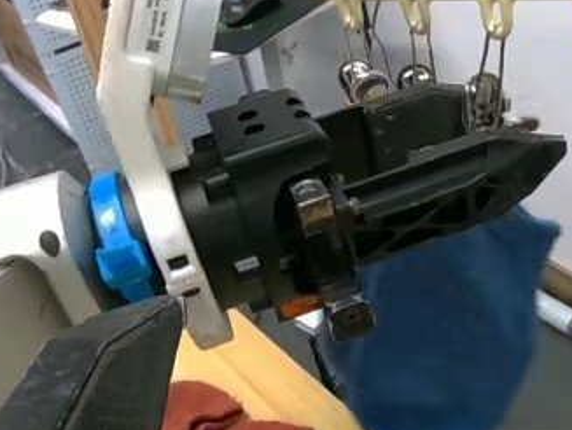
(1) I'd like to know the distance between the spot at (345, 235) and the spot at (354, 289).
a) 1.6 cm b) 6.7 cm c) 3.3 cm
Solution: a) 1.6 cm
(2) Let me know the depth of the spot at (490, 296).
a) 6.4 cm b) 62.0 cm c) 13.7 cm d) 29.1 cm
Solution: d) 29.1 cm
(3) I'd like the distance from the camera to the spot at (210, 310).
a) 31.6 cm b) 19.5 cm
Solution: b) 19.5 cm
